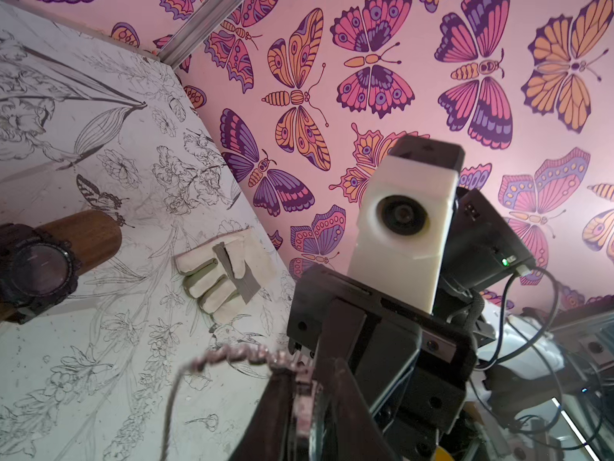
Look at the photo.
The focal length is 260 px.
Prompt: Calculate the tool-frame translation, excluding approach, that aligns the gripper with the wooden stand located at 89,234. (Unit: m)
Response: Left: 0.21 m / down: 0.03 m.

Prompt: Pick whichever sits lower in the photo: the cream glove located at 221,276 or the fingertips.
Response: The fingertips.

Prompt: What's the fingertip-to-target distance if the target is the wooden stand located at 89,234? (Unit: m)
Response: Around 0.26 m.

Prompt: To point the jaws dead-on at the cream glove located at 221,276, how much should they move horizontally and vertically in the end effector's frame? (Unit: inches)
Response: Left: 7 in / down: 8 in.

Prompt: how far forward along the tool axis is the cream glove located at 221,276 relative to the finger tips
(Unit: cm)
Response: Around 32 cm.

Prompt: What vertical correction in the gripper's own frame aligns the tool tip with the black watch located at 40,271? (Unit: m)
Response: Down: 0.03 m.

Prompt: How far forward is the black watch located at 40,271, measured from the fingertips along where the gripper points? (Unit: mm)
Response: Around 96 mm.

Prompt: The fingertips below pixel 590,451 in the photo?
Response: No.

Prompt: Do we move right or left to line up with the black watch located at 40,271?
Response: Left.

